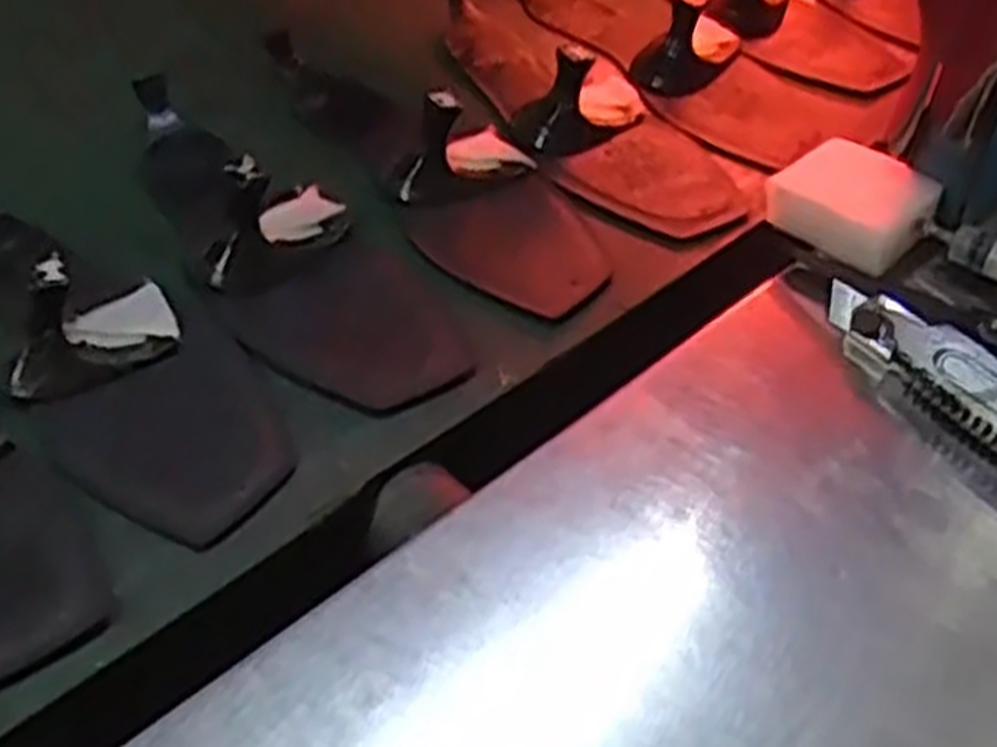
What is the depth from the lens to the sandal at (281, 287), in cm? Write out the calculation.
Edge pixels: (132, 82), (450, 387)
Real size across the line of sight ≈ 19.3 cm
Size in the image = √((450 − 132)² + (387 − 82)²) = 441 px
Focal length ≈ 1130 px
Distance from the camera = focal length × real size / size in the image = 1130 × 19.3 / 441 = 49.5 cm
